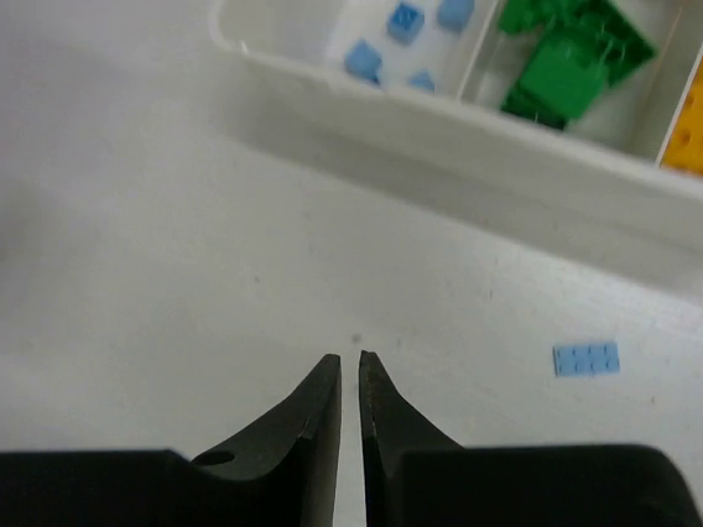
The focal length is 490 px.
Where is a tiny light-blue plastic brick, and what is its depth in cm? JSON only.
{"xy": [576, 359], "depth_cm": 26.2}
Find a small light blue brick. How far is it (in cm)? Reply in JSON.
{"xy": [363, 61], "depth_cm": 28.1}
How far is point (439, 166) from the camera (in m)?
0.27
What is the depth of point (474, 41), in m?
0.28
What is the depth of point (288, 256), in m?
0.29
